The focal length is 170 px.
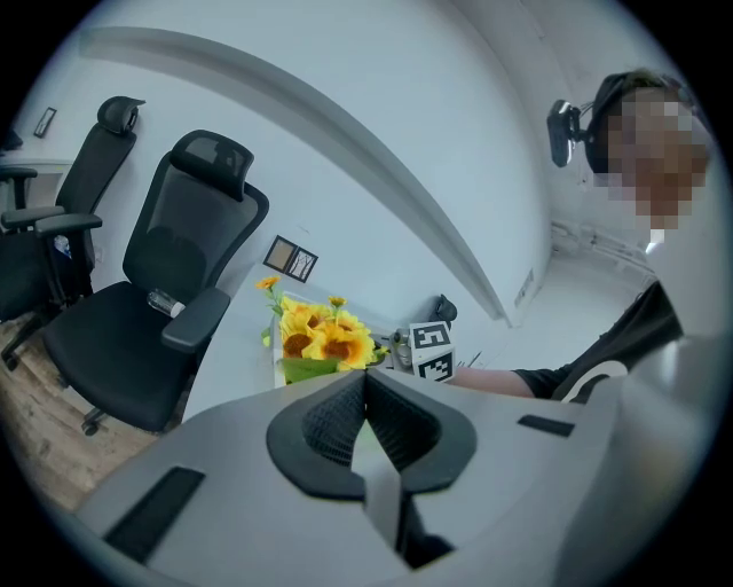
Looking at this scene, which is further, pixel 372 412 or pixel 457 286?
pixel 457 286

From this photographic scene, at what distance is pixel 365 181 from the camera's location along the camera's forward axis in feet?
2.533

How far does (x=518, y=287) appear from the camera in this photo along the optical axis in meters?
1.776

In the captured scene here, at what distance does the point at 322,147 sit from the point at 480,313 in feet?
7.077

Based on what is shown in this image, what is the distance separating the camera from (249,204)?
0.515 metres

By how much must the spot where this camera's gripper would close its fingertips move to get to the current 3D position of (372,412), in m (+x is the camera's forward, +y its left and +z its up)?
(-0.015, 0.004, -0.023)

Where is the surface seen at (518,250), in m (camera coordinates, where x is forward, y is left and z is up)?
(1.439, -1.584, 0.406)

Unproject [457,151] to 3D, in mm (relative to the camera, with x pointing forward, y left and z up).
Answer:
(748, -510, 768)

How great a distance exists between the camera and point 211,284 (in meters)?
0.507

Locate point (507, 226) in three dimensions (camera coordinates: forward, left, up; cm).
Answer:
(120.6, -123.0, 54.7)

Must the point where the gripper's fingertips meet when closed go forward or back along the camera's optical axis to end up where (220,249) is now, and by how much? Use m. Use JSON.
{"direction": "forward", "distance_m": 0.399}

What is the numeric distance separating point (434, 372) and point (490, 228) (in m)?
1.347

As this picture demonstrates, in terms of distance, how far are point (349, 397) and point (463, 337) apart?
2.151 meters

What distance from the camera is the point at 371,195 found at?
32.08 inches

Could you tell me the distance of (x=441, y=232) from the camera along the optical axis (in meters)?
1.081

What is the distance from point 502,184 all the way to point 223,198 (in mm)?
1700

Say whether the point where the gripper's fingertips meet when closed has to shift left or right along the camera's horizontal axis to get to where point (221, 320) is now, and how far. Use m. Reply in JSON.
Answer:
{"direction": "left", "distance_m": 0.316}

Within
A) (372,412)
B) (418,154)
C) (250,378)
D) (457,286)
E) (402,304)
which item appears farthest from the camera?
(457,286)

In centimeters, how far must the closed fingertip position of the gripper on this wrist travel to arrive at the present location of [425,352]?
13.7

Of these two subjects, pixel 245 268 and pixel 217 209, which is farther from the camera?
pixel 245 268

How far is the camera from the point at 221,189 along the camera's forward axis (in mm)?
441

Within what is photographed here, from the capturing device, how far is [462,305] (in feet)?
5.129

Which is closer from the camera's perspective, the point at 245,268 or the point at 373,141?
the point at 373,141

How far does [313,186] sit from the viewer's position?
69.1 cm

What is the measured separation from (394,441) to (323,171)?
886 mm

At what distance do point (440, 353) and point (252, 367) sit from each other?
317mm

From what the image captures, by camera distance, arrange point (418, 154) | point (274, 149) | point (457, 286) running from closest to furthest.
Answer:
point (274, 149)
point (418, 154)
point (457, 286)
